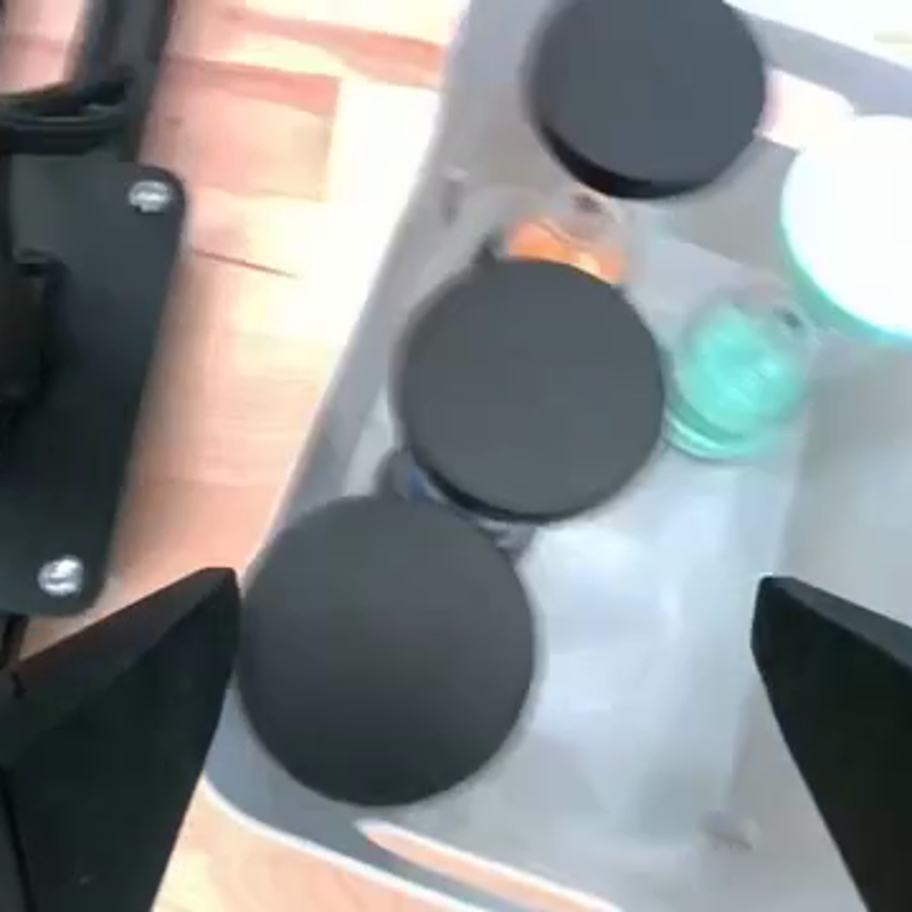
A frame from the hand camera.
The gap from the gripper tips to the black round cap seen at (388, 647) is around 2 cm.
